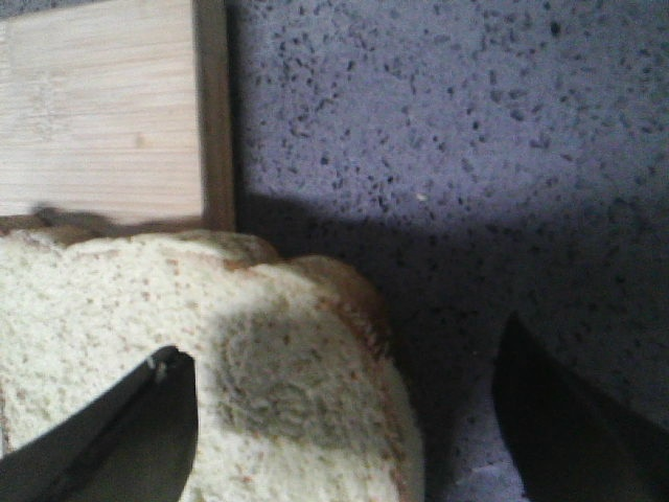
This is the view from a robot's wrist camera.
Is the wooden cutting board at pixel (115,109) left of the robot's gripper in this frame?
Options: No | Yes
-> Yes
Work out the camera-relative left/right, up/down and forward/back move that takes the wooden cutting board at pixel (115,109) to the spot where the bread at pixel (307,418) is.
Options: 0.061 metres to the left; 0.085 metres down; 0.033 metres back | 0.061 metres to the right; 0.085 metres up; 0.033 metres back | 0.061 metres to the left; 0.085 metres up; 0.033 metres back | 0.061 metres to the right; 0.085 metres down; 0.033 metres back
-> 0.061 metres to the right; 0.085 metres down; 0.033 metres back
